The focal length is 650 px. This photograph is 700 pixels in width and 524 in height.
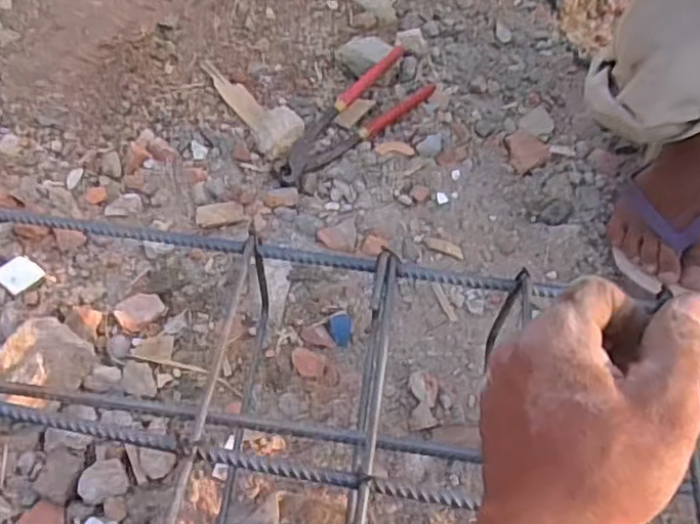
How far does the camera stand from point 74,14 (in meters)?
0.81

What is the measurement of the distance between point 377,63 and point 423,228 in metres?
0.21

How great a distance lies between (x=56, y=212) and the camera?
2.262ft

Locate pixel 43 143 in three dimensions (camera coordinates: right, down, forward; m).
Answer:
(-0.345, -0.133, 0.730)

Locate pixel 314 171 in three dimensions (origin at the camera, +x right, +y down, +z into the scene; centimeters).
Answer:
(-4.0, -10.1, 72.2)

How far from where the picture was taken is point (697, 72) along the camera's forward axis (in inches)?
20.99

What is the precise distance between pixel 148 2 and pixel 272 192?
32.8 cm

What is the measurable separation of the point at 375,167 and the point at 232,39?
0.25 meters

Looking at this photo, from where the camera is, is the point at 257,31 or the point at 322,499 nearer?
the point at 322,499

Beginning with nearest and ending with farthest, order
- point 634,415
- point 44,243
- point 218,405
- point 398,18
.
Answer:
point 634,415 < point 218,405 < point 44,243 < point 398,18

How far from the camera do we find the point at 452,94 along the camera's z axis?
787 millimetres

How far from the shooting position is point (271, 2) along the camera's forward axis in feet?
2.71

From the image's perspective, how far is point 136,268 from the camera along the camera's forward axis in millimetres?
664

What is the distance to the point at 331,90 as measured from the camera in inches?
30.47

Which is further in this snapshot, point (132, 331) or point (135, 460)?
point (132, 331)

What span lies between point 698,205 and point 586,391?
0.48 meters

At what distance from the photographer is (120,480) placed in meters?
0.56

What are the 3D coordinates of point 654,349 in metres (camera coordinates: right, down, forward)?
(0.121, 0.035, 0.260)

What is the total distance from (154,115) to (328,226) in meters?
0.25

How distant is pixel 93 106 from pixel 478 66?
0.47 m

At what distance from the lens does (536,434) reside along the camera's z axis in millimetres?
245

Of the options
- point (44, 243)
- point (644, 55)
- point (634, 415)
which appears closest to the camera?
point (634, 415)

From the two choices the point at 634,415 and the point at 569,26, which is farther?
the point at 569,26
